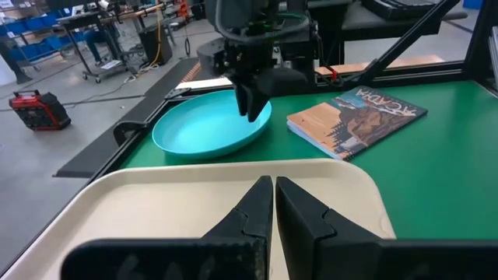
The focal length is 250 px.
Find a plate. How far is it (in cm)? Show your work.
Position in the image: (201, 131)
Opposite edges: (153, 139), (271, 110)
Apparent size = √((271 − 153)² + (139 − 110)²) = 122 px
Physical size ≈ 25.0 cm
Depth = focal length × physical size / apparent size = 250 × 25.0 / 122 = 51.2 cm
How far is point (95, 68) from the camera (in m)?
4.240
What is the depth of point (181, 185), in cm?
42.0
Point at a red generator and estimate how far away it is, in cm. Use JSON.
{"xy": [39, 108], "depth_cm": 267.4}
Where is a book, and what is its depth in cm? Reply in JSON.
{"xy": [345, 124], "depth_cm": 47.7}
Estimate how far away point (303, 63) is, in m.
0.563
